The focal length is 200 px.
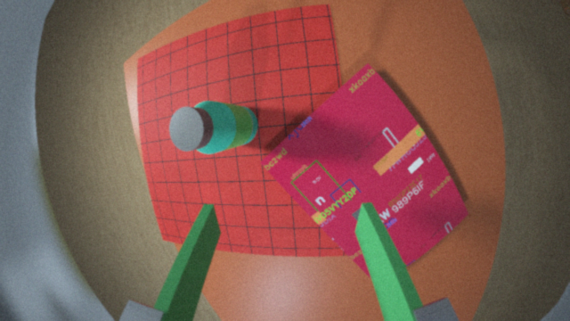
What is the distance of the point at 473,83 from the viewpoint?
0.505 ft

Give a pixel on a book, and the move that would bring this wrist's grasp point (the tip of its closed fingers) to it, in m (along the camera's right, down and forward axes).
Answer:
(368, 167), offset (0.078, -0.026, 0.078)

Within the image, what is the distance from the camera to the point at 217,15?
0.638ft

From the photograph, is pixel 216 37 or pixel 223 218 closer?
pixel 216 37

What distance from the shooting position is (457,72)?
157mm

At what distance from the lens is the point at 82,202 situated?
1.393 metres

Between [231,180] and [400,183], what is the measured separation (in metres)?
0.183

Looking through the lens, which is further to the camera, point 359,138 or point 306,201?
point 306,201

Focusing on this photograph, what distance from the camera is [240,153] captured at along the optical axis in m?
0.219

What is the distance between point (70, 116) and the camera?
1225 millimetres

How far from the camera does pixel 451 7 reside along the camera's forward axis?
0.454ft

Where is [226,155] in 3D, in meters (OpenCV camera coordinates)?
(-0.065, -0.005, 0.222)

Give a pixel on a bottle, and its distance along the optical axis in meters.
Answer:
(212, 127), 0.132 meters

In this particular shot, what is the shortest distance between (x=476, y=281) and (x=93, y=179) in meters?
2.309

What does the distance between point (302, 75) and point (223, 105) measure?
9.0cm

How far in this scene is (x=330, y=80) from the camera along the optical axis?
18.8 centimetres

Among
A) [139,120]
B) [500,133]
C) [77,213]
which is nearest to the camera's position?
[500,133]

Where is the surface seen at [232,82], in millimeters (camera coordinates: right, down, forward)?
(-57, -85, 206)

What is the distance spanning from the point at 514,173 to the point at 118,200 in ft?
9.000
